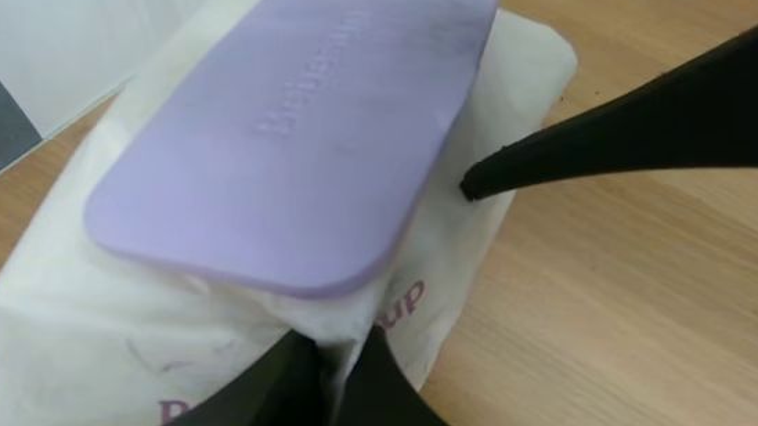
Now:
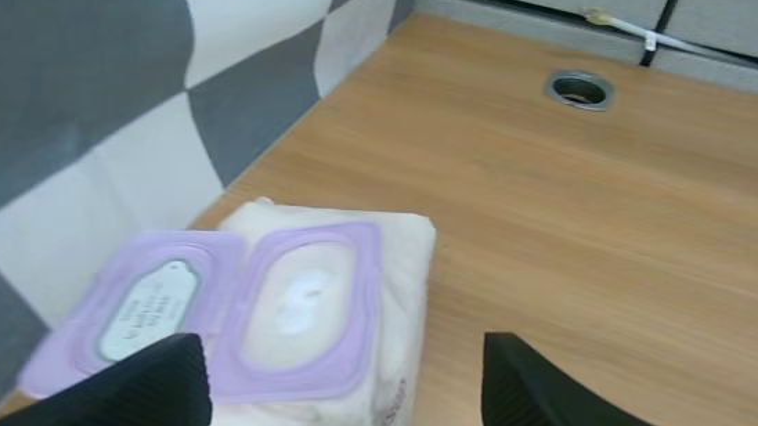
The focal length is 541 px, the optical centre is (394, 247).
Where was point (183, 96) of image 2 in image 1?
out of view
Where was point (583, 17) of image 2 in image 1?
out of view
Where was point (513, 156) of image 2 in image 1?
out of view
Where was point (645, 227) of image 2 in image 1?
out of view
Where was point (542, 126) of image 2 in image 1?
out of view
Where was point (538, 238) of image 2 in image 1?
hidden
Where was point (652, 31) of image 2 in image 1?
out of view
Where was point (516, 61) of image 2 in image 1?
out of view
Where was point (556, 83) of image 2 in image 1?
out of view
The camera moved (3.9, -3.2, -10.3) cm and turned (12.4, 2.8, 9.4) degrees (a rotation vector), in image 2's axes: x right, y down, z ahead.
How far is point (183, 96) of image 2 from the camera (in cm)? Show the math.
Same point in image 1: out of view, so can't triangulate
Depth ≈ 35.3 cm
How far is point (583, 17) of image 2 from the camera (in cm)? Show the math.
Same point in image 1: out of view, so can't triangulate
Depth ≈ 61.0 cm
